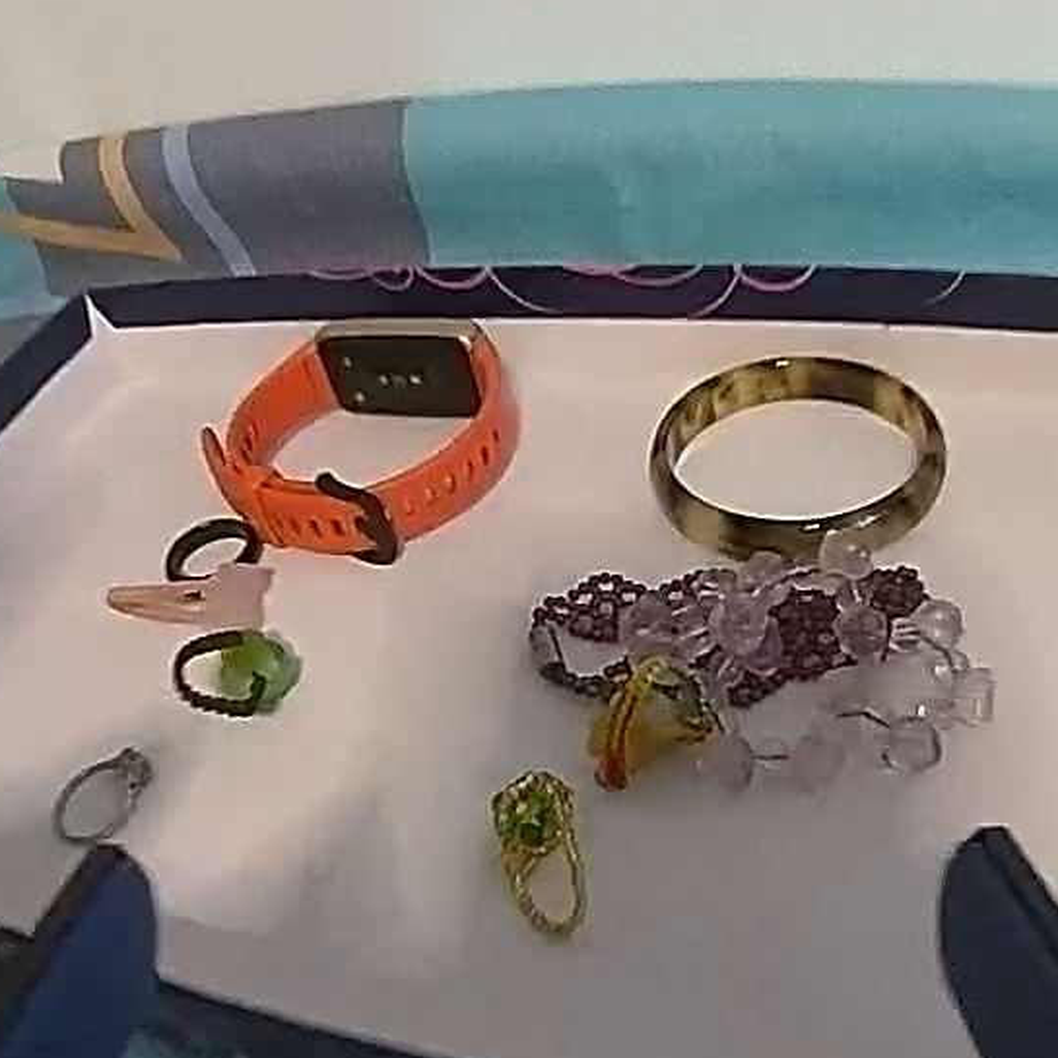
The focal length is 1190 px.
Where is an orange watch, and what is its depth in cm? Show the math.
Position in the image: (354, 369)
Edges: (250, 521), (494, 349)
Size in the image = sqrt((494 - 250)^2 + (521 - 349)^2) = 299 px
Actual size ≈ 6.6 cm
Distance from the camera = focal length * actual size / size in the image = 1190 * 6.6 / 299 = 26.3 cm
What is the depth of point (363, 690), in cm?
22.3
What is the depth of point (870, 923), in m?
0.168
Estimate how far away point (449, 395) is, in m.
0.279
